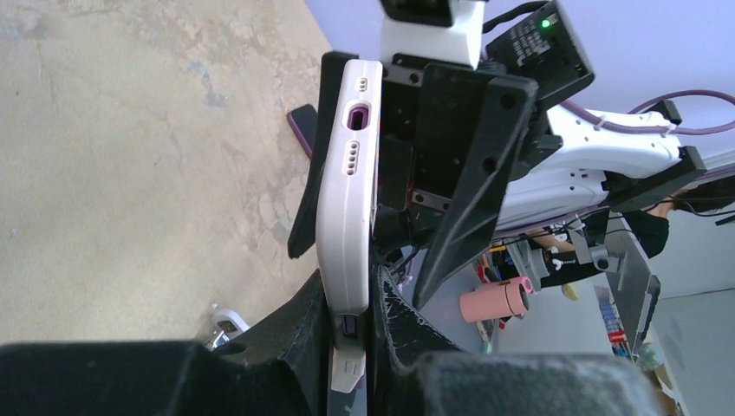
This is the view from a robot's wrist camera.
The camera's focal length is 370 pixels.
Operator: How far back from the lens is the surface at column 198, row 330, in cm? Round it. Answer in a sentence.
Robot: That's 32 centimeters.
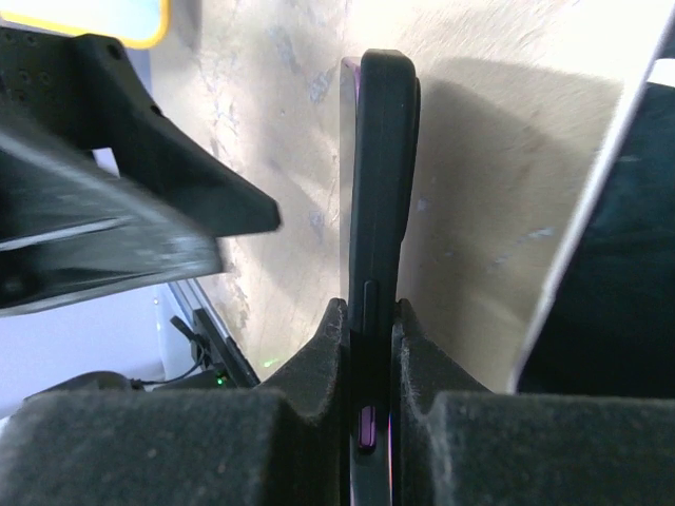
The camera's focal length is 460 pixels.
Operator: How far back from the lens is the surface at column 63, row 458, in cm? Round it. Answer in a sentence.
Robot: That's 3 centimeters.
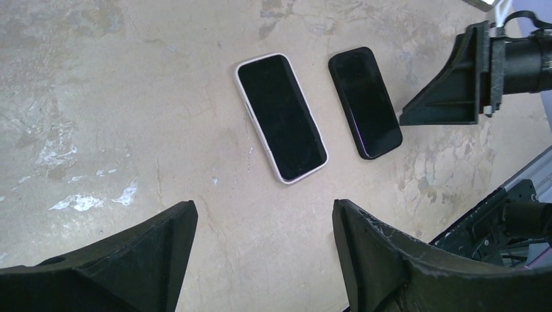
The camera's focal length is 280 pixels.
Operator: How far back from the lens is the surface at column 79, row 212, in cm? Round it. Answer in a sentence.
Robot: That's 26 centimeters.
